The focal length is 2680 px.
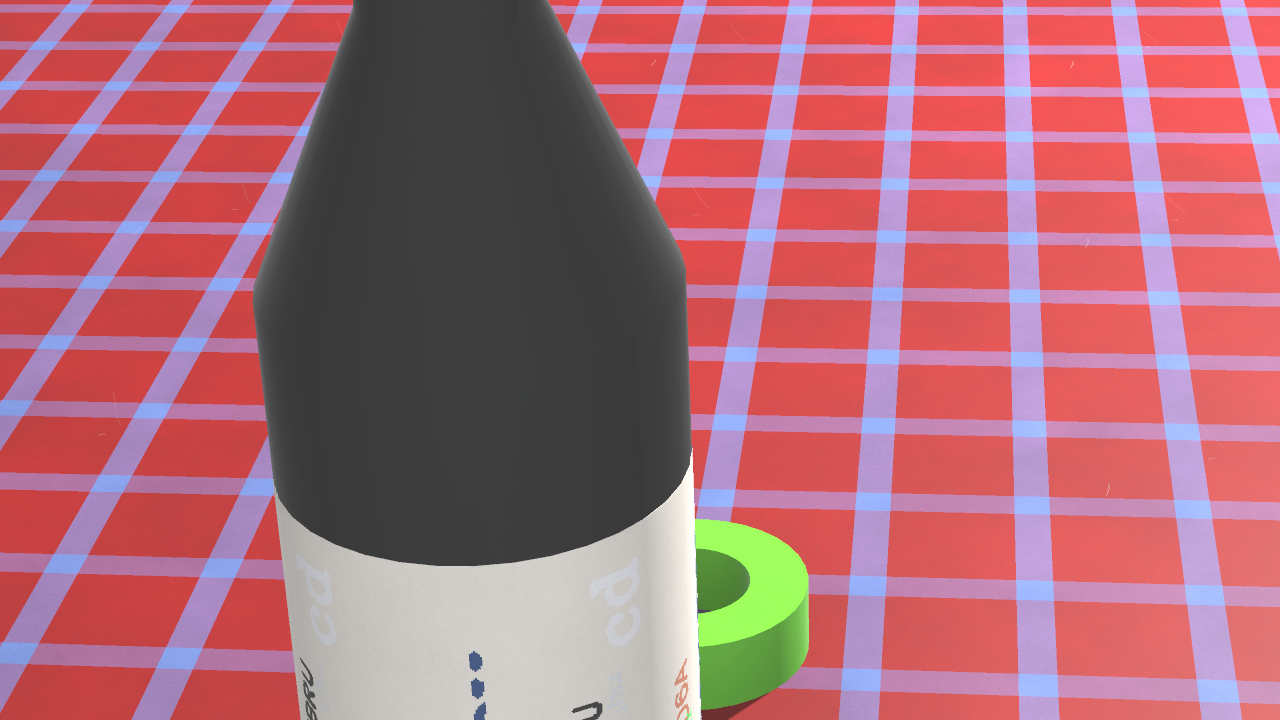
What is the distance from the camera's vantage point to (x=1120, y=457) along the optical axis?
30.64 inches

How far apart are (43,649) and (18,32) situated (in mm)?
486

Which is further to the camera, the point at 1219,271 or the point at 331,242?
the point at 1219,271

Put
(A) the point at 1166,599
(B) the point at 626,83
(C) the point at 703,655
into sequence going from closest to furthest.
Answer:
(C) the point at 703,655, (A) the point at 1166,599, (B) the point at 626,83

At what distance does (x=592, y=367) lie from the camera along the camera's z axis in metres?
0.444

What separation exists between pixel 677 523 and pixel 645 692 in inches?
1.23

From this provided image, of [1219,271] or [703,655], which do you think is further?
[1219,271]

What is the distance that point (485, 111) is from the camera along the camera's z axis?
43.4 cm

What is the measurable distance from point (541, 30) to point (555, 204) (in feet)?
0.095

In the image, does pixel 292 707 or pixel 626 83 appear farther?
pixel 626 83

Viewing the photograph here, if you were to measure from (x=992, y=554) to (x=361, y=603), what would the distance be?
30.7 centimetres

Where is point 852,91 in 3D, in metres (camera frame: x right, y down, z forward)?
(0.082, -0.104, 1.038)

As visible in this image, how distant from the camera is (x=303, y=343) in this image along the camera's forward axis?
1.466ft

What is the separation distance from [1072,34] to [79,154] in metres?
0.397

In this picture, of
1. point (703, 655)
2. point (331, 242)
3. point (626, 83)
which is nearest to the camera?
point (331, 242)

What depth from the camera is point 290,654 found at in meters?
0.703

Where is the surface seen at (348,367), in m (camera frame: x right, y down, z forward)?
(-0.048, 0.001, 0.441)

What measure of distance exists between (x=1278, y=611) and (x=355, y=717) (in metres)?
0.314

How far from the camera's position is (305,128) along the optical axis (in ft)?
3.365

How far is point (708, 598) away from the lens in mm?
713

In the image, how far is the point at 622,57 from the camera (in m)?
1.080

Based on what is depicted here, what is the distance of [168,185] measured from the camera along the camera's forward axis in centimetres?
98.2

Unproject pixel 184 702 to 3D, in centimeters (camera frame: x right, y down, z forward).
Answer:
(-11.7, 8.8, 68.5)
